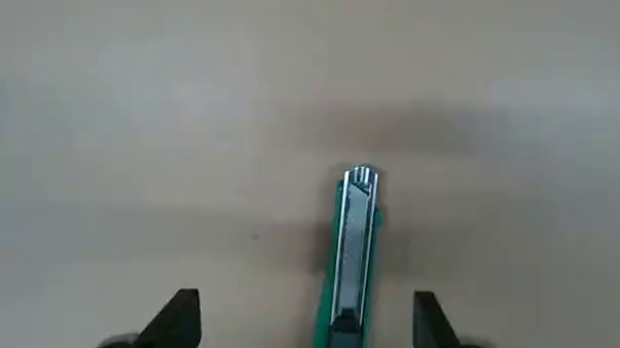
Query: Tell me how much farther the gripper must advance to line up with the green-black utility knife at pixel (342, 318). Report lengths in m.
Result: Approx. 0.092 m
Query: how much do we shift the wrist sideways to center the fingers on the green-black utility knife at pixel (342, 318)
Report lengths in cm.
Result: Right by 1.5 cm
